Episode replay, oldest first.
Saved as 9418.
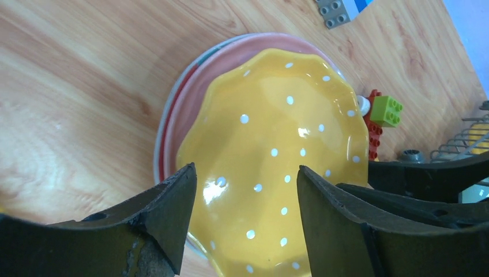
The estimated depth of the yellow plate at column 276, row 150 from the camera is 0.21m.
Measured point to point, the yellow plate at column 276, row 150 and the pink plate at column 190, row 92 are 0.09m apart.
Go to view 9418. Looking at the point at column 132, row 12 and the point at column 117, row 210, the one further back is the point at column 132, row 12.
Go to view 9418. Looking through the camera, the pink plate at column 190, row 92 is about 0.17m away.
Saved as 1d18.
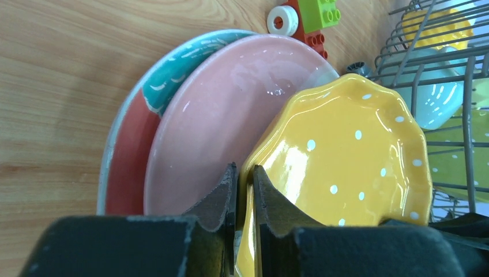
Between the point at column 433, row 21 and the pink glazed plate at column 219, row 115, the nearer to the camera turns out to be the pink glazed plate at column 219, row 115.
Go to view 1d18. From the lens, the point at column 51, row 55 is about 0.12m away.
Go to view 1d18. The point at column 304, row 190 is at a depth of 0.17m.
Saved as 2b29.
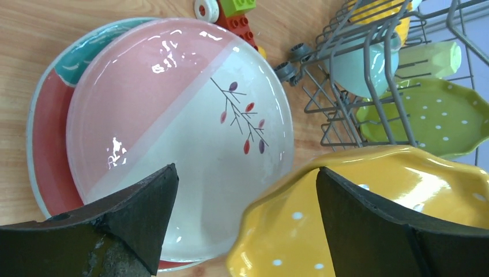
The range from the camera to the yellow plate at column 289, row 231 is 0.17m.
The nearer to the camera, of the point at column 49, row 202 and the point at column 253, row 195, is the point at column 49, row 202.
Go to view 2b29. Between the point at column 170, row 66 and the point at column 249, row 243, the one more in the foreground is the point at column 249, row 243.
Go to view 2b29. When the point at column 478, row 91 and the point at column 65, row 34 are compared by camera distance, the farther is the point at column 478, row 91.
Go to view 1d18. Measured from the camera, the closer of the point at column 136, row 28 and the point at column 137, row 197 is the point at column 137, row 197.
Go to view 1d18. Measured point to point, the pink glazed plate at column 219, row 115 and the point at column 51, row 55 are 0.09m apart.
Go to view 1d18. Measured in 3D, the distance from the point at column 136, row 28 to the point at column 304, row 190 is 0.15m.
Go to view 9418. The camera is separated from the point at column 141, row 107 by 0.20m.
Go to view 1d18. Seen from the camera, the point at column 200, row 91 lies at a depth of 0.14m.
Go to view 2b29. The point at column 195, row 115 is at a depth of 0.22m.
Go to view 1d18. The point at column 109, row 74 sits 0.14m from the camera.
